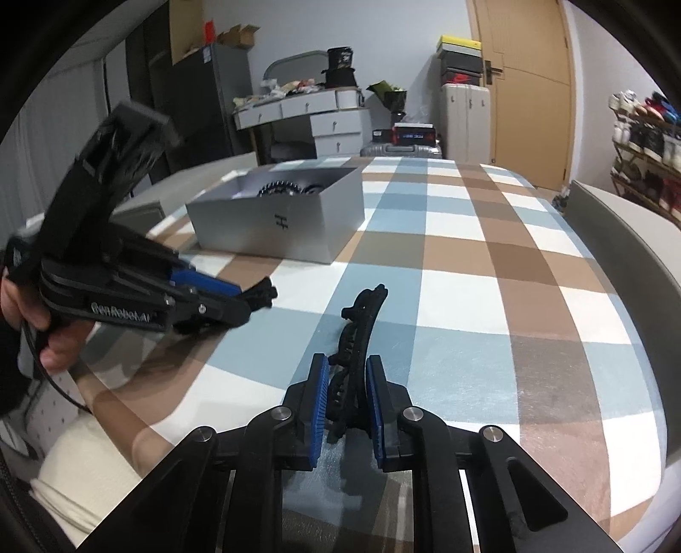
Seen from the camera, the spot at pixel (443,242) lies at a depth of 24.0 centimetres.
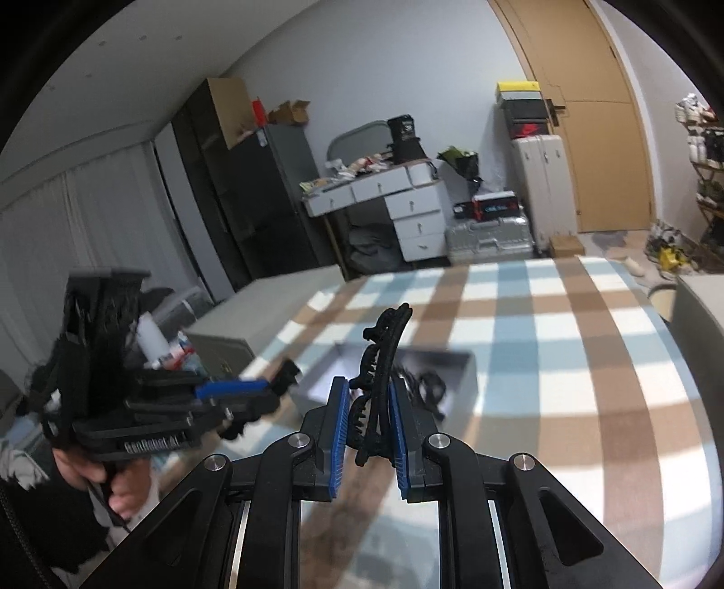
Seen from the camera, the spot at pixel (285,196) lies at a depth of 190.6 centimetres.
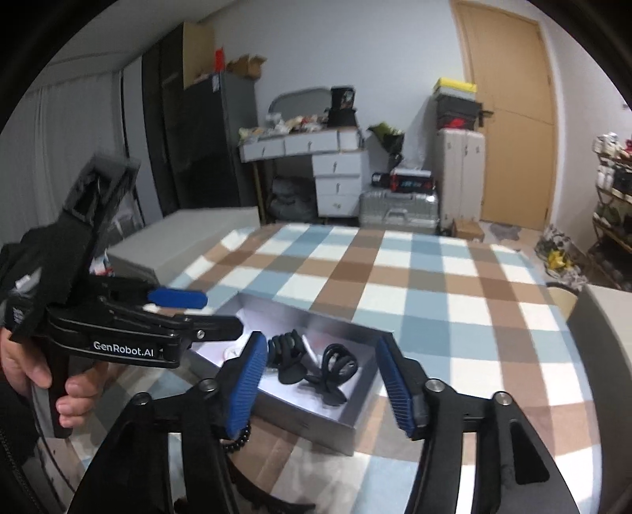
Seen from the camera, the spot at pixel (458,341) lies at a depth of 25.3 centimetres.
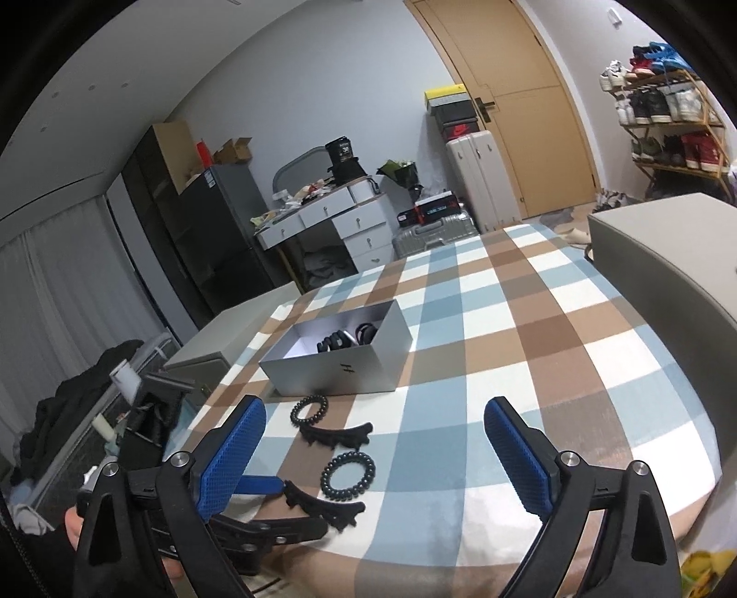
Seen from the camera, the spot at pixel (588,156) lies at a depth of 152.3 centimetres.
